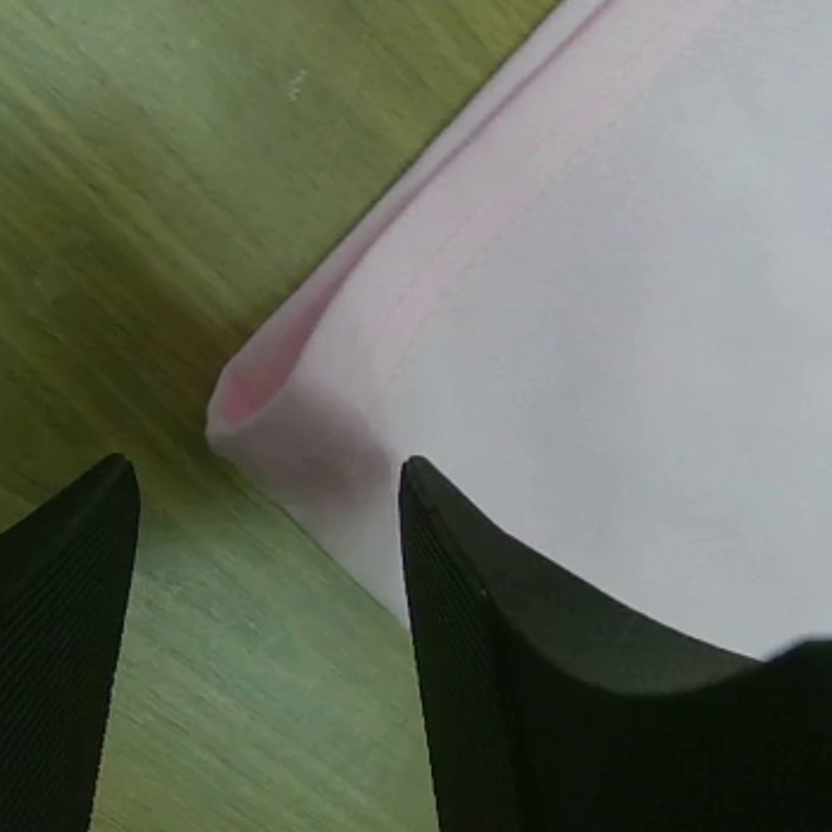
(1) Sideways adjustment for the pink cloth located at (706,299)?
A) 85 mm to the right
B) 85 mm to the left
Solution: A
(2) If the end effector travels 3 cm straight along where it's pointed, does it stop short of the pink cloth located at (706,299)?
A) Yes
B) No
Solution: A
